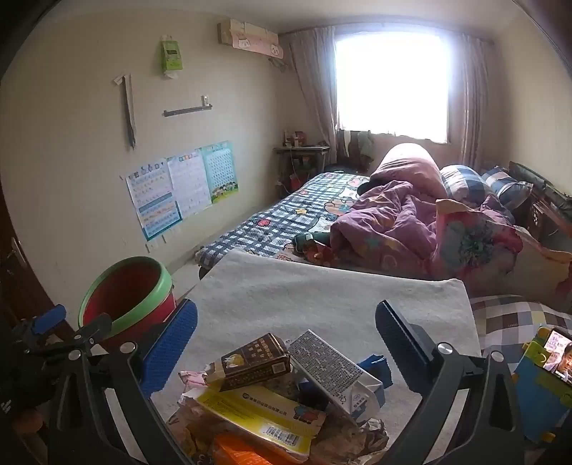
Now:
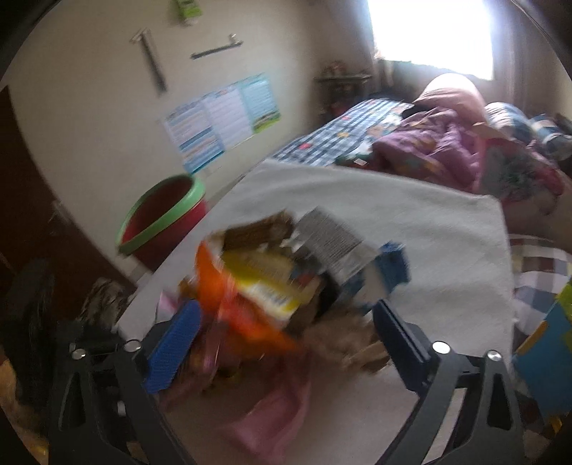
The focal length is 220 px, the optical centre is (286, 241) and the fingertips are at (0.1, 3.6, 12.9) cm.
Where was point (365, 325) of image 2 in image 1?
[359, 432]
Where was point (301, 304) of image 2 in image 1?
[312, 438]
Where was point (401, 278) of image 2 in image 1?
[387, 384]
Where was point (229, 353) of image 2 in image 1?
out of view
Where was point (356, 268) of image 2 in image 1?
[360, 399]
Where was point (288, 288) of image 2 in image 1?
[296, 424]
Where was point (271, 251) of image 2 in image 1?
[269, 384]
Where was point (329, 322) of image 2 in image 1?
[330, 437]
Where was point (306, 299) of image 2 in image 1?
[315, 431]
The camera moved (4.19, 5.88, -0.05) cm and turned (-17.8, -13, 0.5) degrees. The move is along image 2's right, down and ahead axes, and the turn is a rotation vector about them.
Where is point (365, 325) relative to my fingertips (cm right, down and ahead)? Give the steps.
Same point in image 1: (359, 432)
Lens distortion: too large to triangulate
Depth ≈ 16.2 cm
Right of the camera ≈ 6.4 cm
Down from the camera ≈ 6.8 cm
Offset = (right, down, depth) − fingertips = (6.4, 6.8, 16.2) − (0.1, 3.6, 12.9) = (6.3, 3.2, 3.3) cm
Between the fingers? no
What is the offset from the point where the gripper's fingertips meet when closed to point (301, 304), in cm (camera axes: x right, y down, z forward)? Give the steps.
Same point in image 1: (312, 438)
Lens distortion: too large to triangulate
Depth ≈ 13.9 cm
Right of the camera = (x − centre x) × depth / focal length = (301 − 286) × 13.9 / 220 = 0.9 cm
Down from the camera = (y − centre y) × depth / focal length = (304 − 241) × 13.9 / 220 = 4.0 cm
Offset = (right, down, depth) − fingertips = (0.9, 4.0, 13.9) − (0.1, 3.6, 12.9) = (0.8, 0.4, 1.0) cm
Between the fingers? maybe
